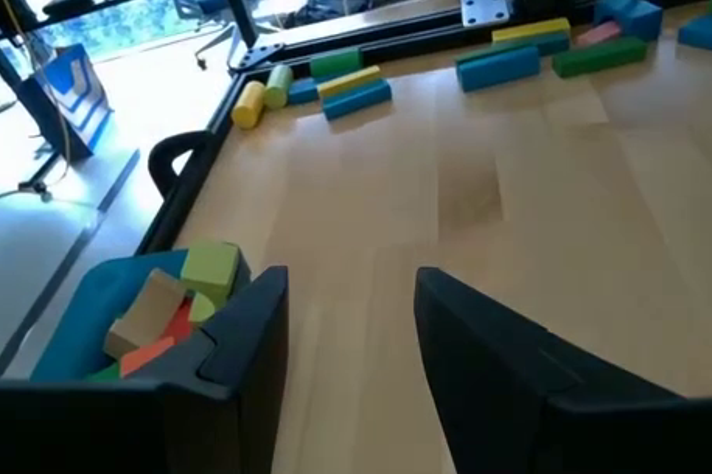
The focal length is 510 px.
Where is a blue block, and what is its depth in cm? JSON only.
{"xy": [515, 64], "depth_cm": 49.8}
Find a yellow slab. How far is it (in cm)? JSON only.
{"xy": [549, 25], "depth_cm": 53.7}
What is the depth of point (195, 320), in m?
0.320
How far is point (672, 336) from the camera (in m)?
0.273
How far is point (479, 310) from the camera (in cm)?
8.2
